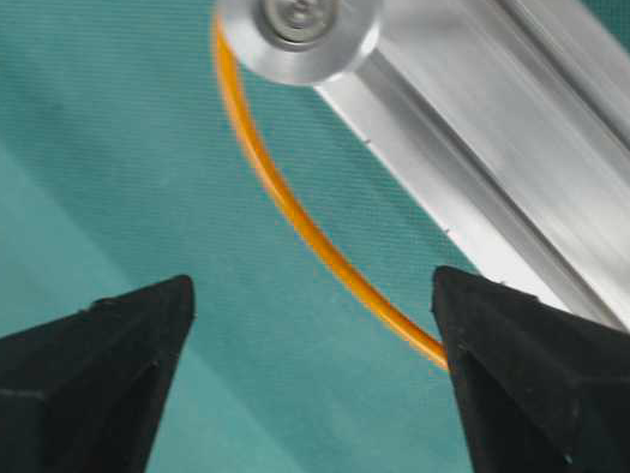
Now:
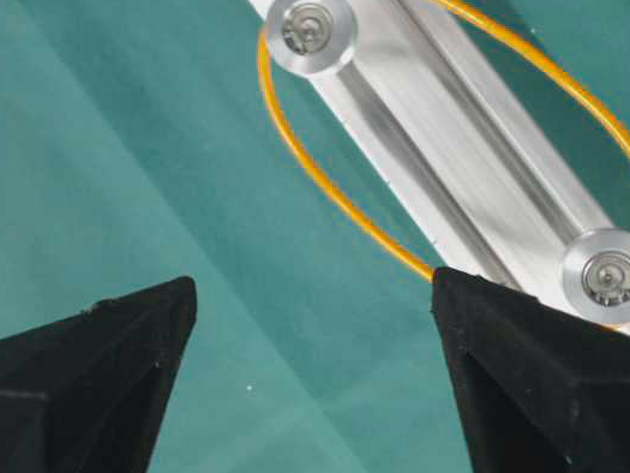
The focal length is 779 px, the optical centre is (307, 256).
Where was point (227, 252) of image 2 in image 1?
[209, 332]
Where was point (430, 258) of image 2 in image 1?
hidden
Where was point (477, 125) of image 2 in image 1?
[585, 127]
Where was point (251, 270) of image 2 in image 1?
[246, 355]
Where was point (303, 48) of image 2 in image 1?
[290, 36]
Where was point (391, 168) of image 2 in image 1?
[450, 207]
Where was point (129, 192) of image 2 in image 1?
[58, 256]
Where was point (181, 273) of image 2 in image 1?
hidden
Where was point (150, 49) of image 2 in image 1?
[60, 44]
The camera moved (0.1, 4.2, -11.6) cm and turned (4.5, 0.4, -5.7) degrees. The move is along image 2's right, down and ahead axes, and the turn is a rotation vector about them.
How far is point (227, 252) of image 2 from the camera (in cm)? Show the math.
Same point in image 1: (209, 332)
Lens distortion: small
Corrected for the turn = (209, 332) rotated by (-4.5, -0.4, 5.7) degrees = (192, 384)
Parallax in y = 384 - 252 = 132 px
Pixels from centre = 384 - 256 = 128 px
Depth = (focal length * move down - pixels from centre * move ahead) / parallax = (779 * 4.2 - 128 * (-11.6)) / 132 = (3271.8 - (-1484.8)) / 132 = 4756.6 / 132 = 36.0 cm
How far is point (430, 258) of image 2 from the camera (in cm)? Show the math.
Same point in image 1: hidden, so can't triangulate
Depth: about 34.0 cm
